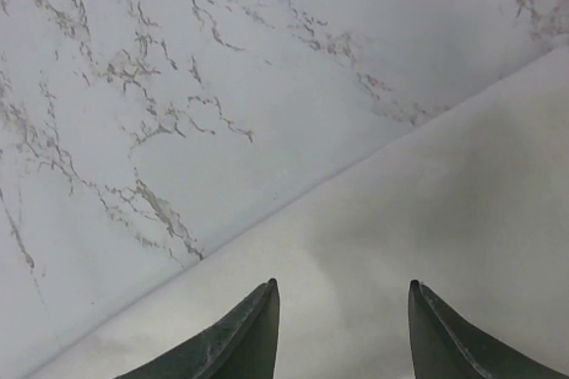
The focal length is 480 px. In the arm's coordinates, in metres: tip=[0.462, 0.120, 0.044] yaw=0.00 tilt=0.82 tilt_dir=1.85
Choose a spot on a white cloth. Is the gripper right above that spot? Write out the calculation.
White cloth: pixel (524, 204)
Where the gripper would land: (365, 279)
Gap right in the image: about 0.054 m
Gap up in the image: about 0.028 m
Image right, in the arm's axes = (cos(yaw), sin(yaw)) = (cos(0.00), sin(0.00)) = (1.000, 0.000)
Image up, in the arm's axes = (-sin(yaw), cos(yaw)) = (0.000, 1.000)
Move = gap right * image right + gap up * image up = 0.054 * (1.000, 0.000) + 0.028 * (0.000, 1.000) = (0.054, 0.028) m
Target = tip + move = (0.462, 0.120) + (0.054, 0.028) = (0.516, 0.148) m
Distance to move = sqrt(0.054^2 + 0.028^2) = 0.061 m
Lined up (within 0.02 m)? 0.061 >= 0.02, so no
